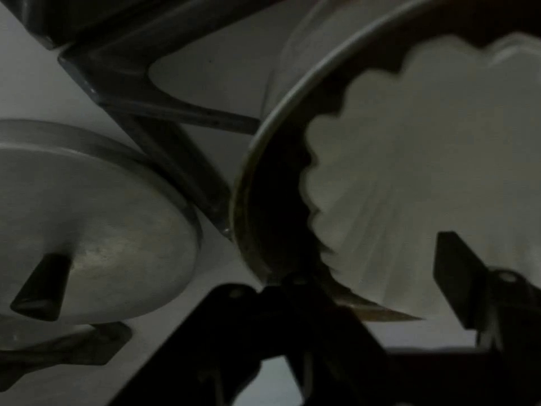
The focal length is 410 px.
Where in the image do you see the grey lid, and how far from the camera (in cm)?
(124, 220), 22.9 cm

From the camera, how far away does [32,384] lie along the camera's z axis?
0.44 meters

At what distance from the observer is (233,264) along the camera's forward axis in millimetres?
303

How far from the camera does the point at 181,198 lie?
9.20 inches

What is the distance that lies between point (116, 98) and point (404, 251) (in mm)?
138

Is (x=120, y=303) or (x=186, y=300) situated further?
(x=186, y=300)

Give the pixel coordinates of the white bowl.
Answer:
(473,168)

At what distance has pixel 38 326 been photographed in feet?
1.20

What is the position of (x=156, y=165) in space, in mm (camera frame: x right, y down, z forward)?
(-59, -20, 225)

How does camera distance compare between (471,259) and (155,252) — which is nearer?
(471,259)

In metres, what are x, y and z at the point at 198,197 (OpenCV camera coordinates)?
(-0.041, -0.003, 0.242)

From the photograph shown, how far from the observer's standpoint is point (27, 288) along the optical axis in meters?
0.22

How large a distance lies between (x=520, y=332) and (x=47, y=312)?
0.706 ft

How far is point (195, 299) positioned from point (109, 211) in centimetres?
13.9

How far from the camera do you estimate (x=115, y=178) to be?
209 millimetres

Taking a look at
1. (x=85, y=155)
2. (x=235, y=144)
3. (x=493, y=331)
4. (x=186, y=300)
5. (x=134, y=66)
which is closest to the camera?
(x=493, y=331)

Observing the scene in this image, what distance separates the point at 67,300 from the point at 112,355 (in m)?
0.12

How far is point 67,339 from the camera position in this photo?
381 mm

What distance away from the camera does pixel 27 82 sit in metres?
0.19
